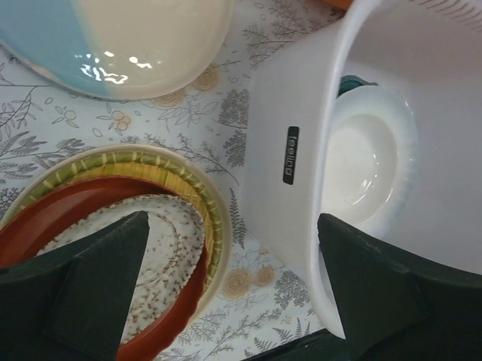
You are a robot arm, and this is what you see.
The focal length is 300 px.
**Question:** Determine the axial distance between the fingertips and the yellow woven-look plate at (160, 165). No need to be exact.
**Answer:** 90 mm

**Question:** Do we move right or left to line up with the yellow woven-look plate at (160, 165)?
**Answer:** Left

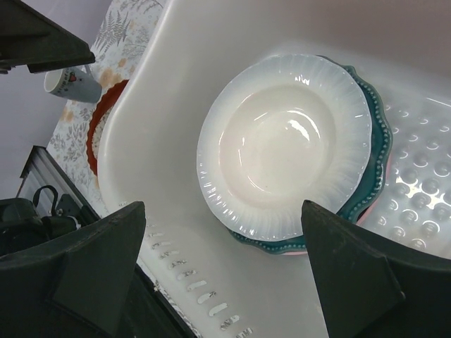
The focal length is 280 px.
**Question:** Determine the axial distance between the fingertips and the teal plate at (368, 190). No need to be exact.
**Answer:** 55 mm

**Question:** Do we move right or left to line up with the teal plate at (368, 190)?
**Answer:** Right

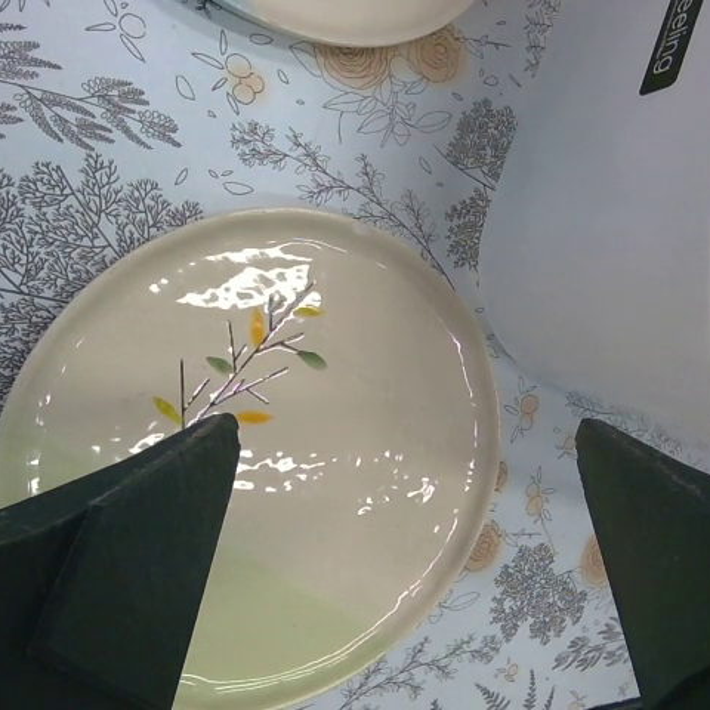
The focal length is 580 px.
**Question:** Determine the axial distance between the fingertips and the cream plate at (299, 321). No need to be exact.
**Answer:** 81 mm

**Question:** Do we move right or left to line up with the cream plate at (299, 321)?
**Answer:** Left

